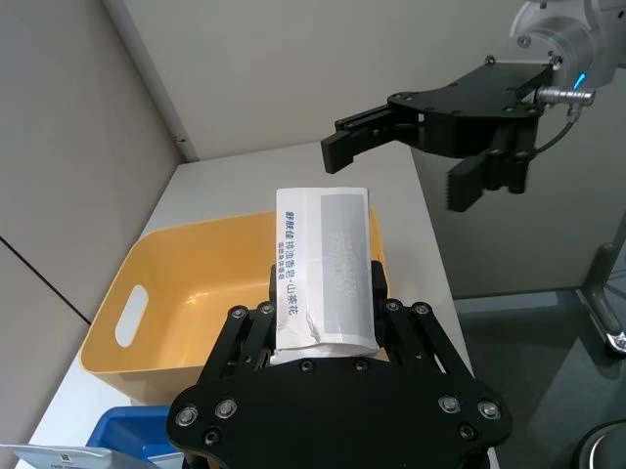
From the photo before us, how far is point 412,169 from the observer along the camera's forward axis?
0.711 meters

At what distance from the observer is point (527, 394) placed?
41.61 inches

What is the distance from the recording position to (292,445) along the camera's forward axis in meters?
0.094

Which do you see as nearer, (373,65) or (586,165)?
(373,65)

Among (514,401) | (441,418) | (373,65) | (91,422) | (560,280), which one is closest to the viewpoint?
(441,418)

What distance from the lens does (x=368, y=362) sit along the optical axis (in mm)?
119

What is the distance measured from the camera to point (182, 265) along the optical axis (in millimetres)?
512

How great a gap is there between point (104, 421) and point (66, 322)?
0.223 meters

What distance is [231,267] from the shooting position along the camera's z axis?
520 millimetres

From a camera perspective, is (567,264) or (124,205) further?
(567,264)

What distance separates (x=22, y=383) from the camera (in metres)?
0.436

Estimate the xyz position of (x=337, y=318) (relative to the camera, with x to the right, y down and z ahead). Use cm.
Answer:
(1.0, 3.1, 14.2)

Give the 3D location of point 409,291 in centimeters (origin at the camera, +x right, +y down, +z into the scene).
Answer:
(12.5, 7.3, 49.2)

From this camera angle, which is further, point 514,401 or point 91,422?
point 514,401

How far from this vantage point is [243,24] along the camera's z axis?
0.684 metres

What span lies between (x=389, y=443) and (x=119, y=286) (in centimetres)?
40.7

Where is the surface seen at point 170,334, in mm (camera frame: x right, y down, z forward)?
(-180, 128, 488)

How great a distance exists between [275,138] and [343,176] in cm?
21.1

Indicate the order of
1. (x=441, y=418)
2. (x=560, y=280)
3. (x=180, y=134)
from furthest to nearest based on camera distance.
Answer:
(x=560, y=280) → (x=180, y=134) → (x=441, y=418)

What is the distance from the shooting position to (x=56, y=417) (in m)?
0.438

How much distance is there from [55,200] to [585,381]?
4.323ft

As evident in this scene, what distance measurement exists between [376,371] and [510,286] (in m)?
1.257

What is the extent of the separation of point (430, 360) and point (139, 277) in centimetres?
41.5
